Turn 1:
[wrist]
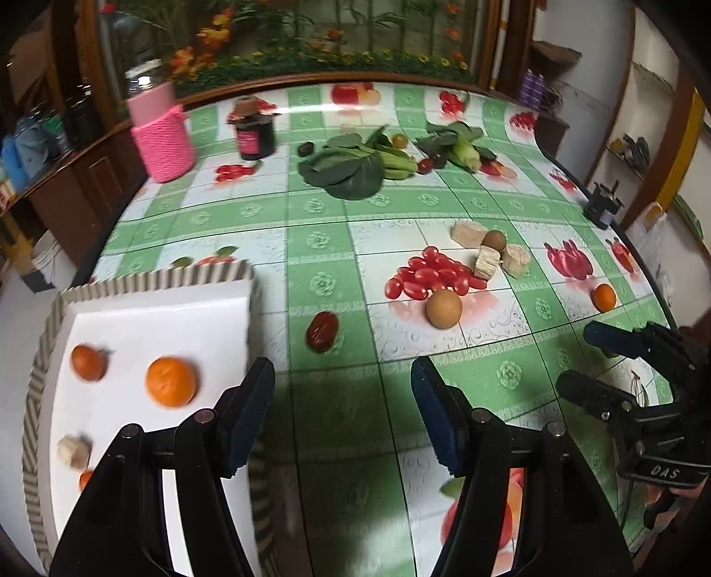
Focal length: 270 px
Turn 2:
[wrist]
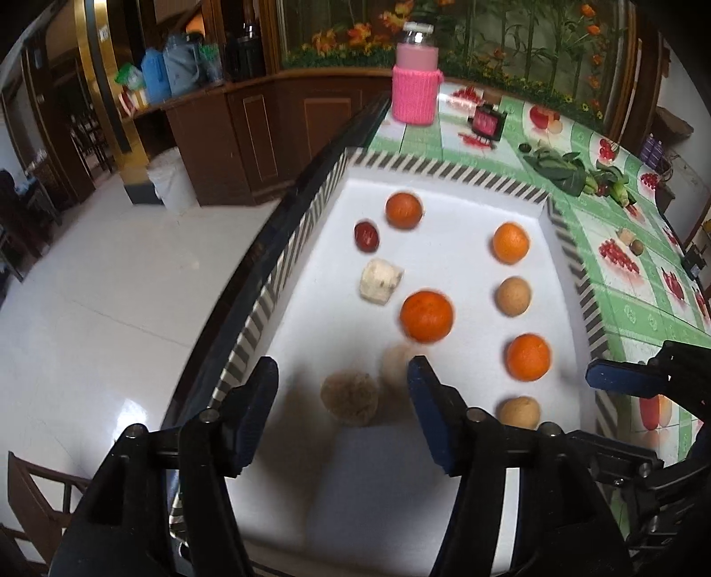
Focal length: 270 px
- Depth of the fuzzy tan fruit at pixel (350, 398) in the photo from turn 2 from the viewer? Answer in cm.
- about 12.9 centimeters
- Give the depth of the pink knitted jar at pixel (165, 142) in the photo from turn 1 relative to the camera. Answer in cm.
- about 27.1 centimeters
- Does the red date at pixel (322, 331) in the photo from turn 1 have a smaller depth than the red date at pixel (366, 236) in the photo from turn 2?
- yes
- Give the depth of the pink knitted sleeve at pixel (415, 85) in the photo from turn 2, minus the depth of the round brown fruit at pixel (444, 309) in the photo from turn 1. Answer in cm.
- 15.1 centimeters
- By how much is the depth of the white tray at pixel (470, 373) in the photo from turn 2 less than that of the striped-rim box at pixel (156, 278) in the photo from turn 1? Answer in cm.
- 2.6 centimeters
